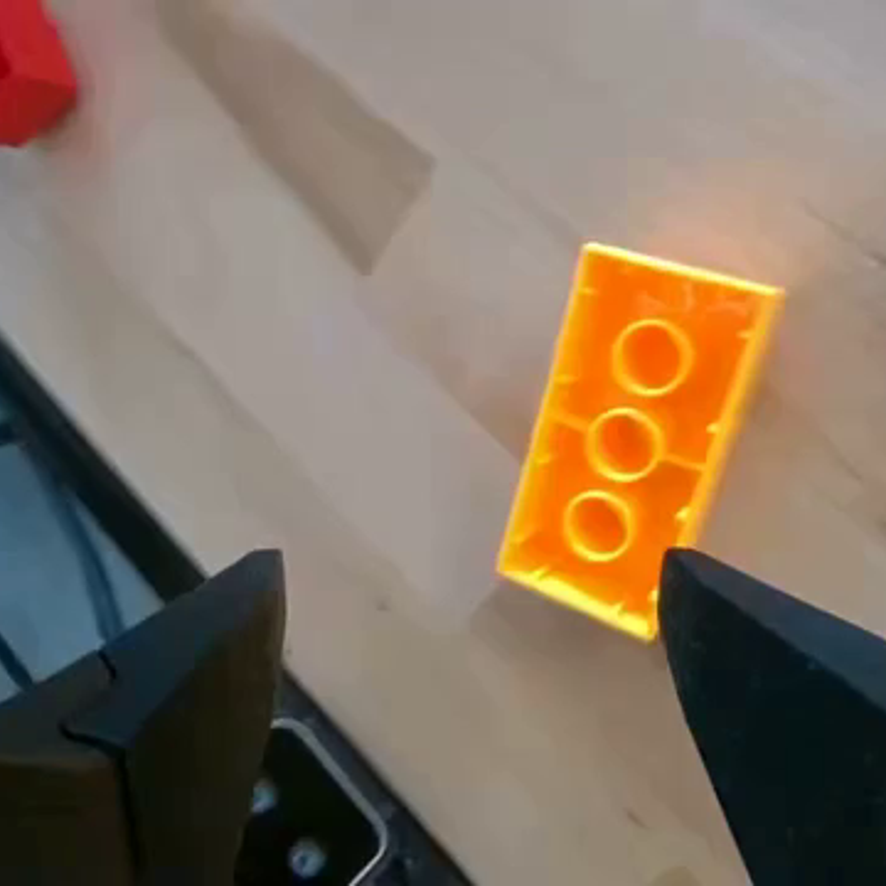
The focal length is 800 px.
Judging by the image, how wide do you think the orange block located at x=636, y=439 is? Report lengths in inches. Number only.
1.3
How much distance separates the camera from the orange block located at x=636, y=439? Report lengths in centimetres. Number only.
14.0
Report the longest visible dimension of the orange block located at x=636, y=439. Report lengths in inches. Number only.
2.5
